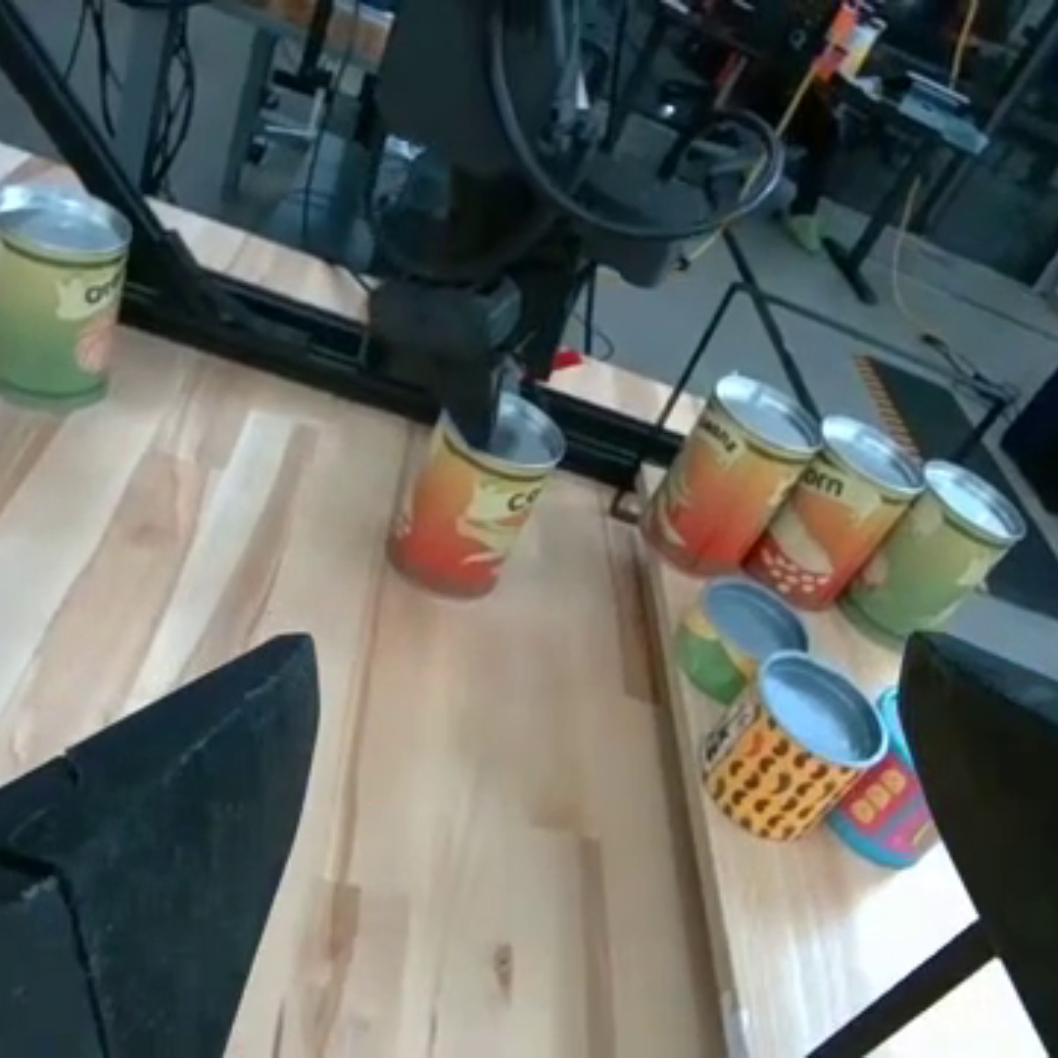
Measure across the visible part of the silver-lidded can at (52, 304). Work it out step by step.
Actual span ≈ 11.5 cm
Edge pixels: (44, 407), (62, 190)
Span in pixels = sqrt((62 - 44)^2 + (407 - 190)^2) = 218 px
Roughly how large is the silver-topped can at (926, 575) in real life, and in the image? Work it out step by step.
Actual span ≈ 10.6 cm
Edge pixels: (889, 633), (986, 483)
Span in pixels = sqrt((986 - 889)^2 + (633 - 483)^2) = 179 px
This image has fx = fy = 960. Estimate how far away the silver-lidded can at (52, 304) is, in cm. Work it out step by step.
Distance = focal length * actual span / span in pixels = 960 * 11.5 / 218 = 50.6 cm
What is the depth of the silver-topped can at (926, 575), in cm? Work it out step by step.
Distance = focal length * actual span / span in pixels = 960 * 10.6 / 179 = 56.8 cm
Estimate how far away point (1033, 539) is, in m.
3.05
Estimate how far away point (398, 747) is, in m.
0.44
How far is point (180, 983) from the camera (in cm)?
7.4
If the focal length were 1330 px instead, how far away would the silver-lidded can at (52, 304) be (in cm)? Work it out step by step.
Distance = focal length * actual span / span in pixels = 1330 * 11.5 / 218 = 70.2 cm
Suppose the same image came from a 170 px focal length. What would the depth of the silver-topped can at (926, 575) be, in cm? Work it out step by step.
Distance = focal length * actual span / span in pixels = 170 * 10.6 / 179 = 10.1 cm
